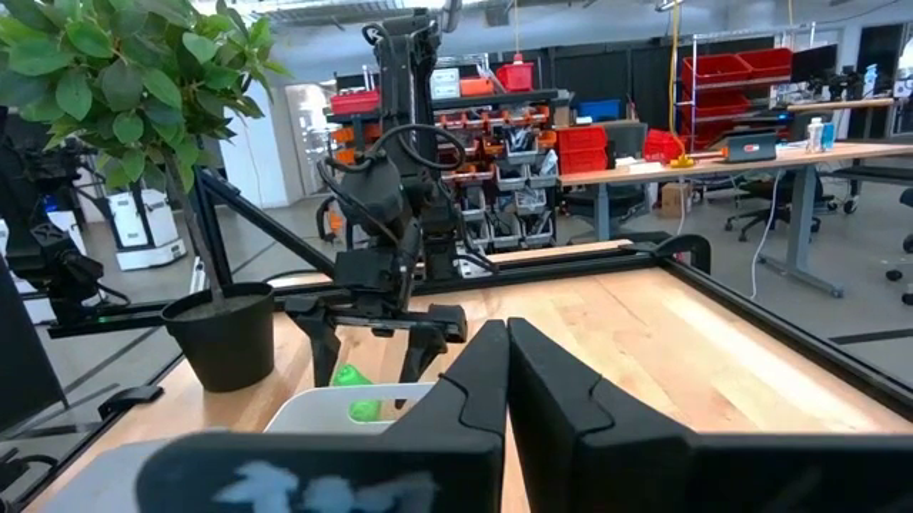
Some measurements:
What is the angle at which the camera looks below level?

18 degrees

